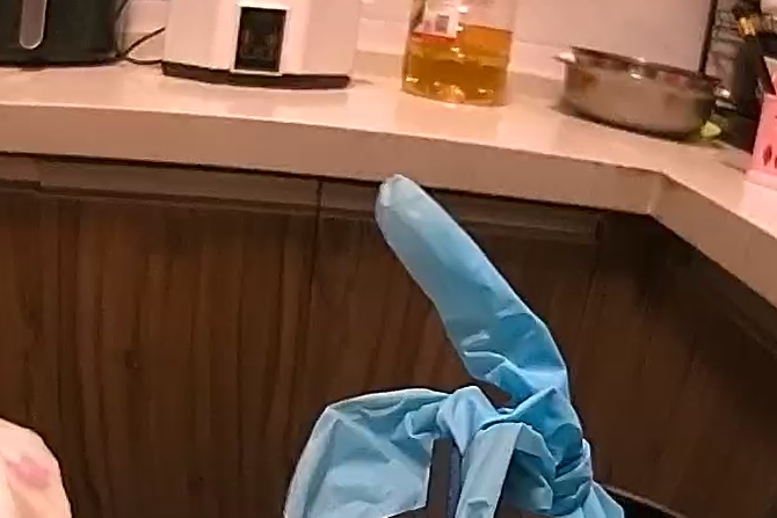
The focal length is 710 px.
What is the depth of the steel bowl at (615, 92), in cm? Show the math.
Real size ≈ 23.8 cm
Opposite edges: (564, 80), (711, 110)
Size in the image = √((711 − 564)² + (110 − 80)²) = 150 px
Distance = focal length × real size / size in the image = 710 × 23.8 / 150 = 112.7 cm
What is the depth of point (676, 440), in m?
0.67
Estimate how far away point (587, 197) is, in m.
0.70
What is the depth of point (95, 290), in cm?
65.6
